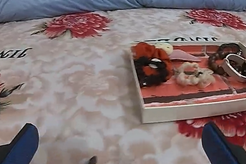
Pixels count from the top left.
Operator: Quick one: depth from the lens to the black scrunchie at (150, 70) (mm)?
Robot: 390 millimeters
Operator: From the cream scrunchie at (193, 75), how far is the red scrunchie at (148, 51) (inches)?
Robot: 4 inches
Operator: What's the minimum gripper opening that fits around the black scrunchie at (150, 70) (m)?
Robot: 0.06 meters
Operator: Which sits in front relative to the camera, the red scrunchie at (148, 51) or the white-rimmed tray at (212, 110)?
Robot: the white-rimmed tray
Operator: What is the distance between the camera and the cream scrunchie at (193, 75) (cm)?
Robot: 40 centimeters
